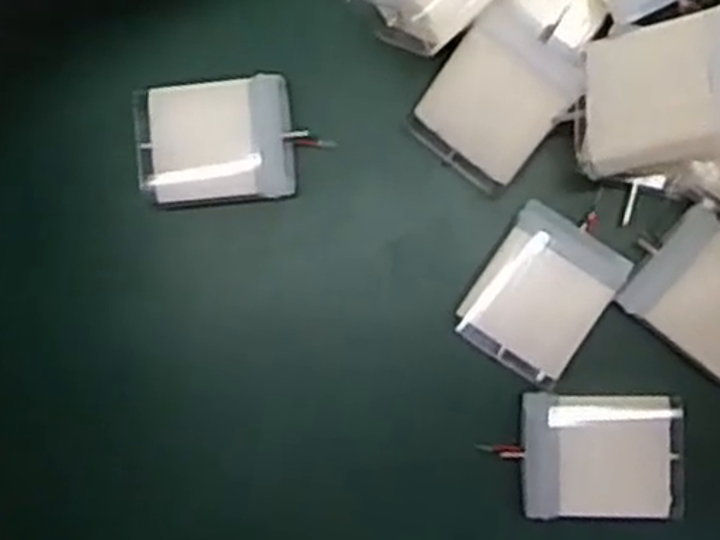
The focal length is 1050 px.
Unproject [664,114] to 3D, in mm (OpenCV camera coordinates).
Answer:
(89, -46, 309)

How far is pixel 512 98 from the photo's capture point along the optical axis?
337 millimetres

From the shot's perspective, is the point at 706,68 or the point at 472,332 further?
the point at 472,332

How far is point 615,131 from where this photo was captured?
0.313m

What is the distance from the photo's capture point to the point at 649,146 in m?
0.310

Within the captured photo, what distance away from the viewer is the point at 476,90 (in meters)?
0.340

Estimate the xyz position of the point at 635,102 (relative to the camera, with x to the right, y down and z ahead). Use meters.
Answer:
(0.082, -0.050, 0.312)

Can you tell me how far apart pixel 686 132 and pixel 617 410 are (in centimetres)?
9.5

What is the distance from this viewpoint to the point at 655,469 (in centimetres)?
34.1

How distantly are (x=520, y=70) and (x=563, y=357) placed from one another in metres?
0.096

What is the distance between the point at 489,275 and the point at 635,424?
2.68 inches

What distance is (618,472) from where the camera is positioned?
0.343 m

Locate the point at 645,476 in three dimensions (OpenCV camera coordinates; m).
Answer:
(0.093, 0.068, 0.342)

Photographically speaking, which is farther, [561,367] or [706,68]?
[561,367]

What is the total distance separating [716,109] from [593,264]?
0.067 metres

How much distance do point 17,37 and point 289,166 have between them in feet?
0.320

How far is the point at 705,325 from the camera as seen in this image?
13.42 inches

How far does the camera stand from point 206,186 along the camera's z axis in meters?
0.356

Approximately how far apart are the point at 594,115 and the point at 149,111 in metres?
0.151

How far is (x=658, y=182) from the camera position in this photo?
34.9 cm

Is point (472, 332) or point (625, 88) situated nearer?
point (625, 88)
